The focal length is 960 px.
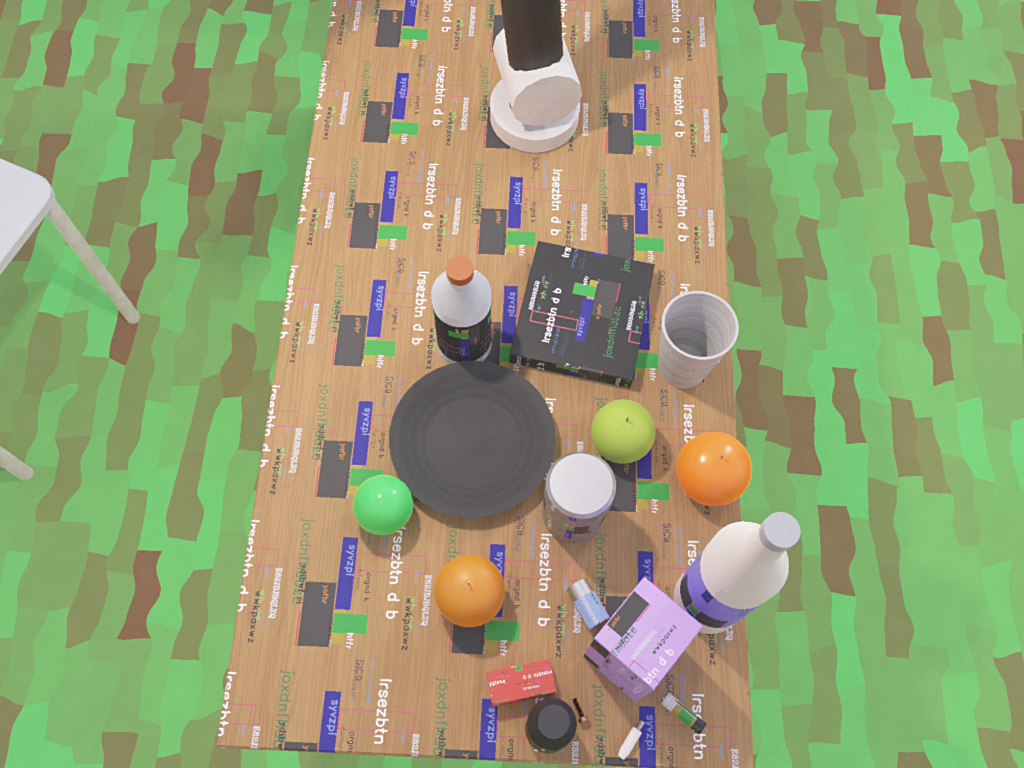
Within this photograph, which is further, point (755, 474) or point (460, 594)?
point (755, 474)

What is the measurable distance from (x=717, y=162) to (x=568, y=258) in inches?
10.60

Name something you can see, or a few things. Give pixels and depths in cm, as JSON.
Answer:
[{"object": "bottle", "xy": [737, 571], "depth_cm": 86.2}, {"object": "plug", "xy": [630, 740], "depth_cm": 99.7}]

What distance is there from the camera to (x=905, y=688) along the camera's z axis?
1.75 m

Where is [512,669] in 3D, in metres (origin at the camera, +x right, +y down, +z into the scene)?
(0.001, 0.302, 1.013)

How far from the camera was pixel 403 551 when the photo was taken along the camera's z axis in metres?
1.08

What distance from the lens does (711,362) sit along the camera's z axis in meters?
1.08

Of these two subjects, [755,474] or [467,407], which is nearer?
[467,407]

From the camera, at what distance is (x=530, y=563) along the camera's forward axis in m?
1.08

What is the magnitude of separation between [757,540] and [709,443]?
25.8 centimetres

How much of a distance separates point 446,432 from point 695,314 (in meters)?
0.33

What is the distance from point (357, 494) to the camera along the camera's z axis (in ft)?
3.46

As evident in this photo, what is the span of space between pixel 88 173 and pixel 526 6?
57.28 inches

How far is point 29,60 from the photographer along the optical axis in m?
2.29

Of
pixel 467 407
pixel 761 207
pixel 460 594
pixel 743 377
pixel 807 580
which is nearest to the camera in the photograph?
pixel 460 594

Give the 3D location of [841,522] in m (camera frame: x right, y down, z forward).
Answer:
(0.645, 0.271, 1.875)

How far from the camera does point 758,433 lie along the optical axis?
1946 millimetres

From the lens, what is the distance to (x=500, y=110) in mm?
1288
